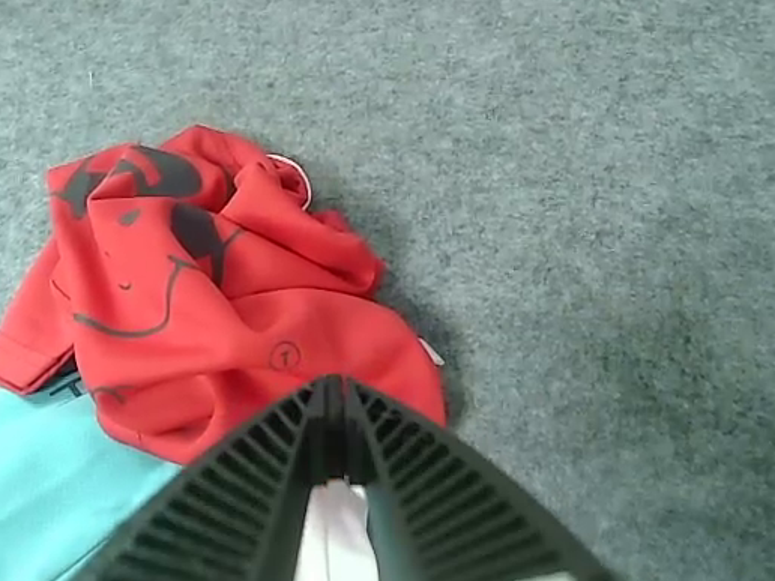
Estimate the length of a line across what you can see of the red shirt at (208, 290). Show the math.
Actual size ≈ 17.4 cm
Edge pixels: (2, 322), (381, 265)
Size in pixels = √((381 - 2)² + (322 - 265)²) = 383 px
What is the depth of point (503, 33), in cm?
36.3
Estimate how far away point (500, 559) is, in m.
0.084
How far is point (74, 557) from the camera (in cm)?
22.3
